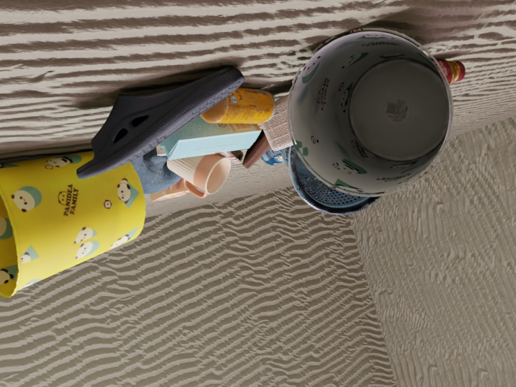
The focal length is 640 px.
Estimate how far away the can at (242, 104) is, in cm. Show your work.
Edges: (201, 114), (273, 113)
True size: about 11.4 cm
Apparent size = sqrt((273 - 201)^2 + (114 - 113)^2) = 72 px
Depth = focal length * true size / apparent size = 640 * 11.4 / 72 = 101.3 cm
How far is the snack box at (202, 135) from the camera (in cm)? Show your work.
Edges: (158, 146), (260, 133)
True size: about 17.0 cm
Apparent size = sqrt((260 - 158)^2 + (146 - 133)^2) = 103 px
Depth = focal length * true size / apparent size = 640 * 17.0 / 103 = 105.6 cm
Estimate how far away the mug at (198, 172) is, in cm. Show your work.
Edges: (168, 168), (230, 160)
True size: about 12.8 cm
Apparent size = sqrt((230 - 168)^2 + (168 - 160)^2) = 63 px
Depth = focal length * true size / apparent size = 640 * 12.8 / 63 = 130.0 cm
